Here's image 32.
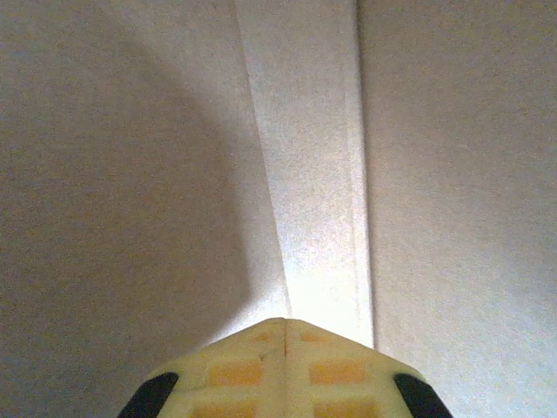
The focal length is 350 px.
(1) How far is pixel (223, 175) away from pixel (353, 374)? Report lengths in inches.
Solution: 2 inches
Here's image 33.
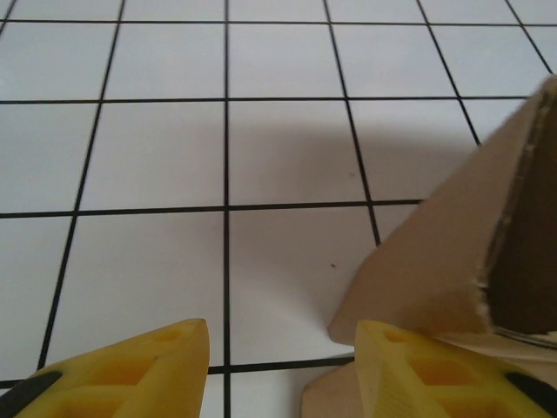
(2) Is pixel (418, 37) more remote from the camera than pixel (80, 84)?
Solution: Yes
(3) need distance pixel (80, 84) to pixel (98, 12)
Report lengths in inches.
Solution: 4 inches
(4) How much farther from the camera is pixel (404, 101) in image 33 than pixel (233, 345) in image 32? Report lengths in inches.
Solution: 8 inches
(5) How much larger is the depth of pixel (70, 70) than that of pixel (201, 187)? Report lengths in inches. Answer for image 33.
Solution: 2 inches
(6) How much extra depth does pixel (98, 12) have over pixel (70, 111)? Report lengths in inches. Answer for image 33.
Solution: 2 inches
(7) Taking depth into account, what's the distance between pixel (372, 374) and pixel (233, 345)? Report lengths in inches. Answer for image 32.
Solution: 1 inch
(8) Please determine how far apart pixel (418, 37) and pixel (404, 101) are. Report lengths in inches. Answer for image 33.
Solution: 4 inches
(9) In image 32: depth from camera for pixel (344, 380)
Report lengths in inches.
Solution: 3 inches
